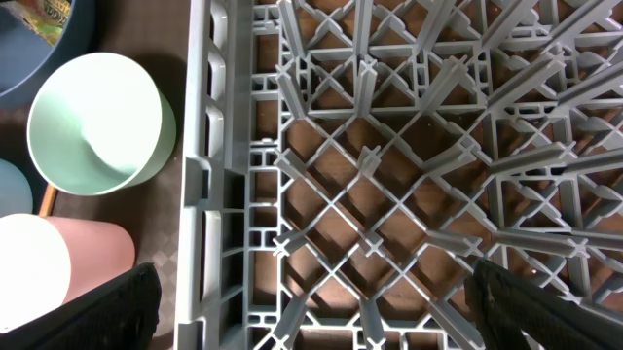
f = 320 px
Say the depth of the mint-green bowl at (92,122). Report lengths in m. 0.297 m.
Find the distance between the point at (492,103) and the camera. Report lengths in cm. 24.6 cm.
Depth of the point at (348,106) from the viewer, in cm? 27.5 cm.
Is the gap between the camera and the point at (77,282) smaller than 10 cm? No.
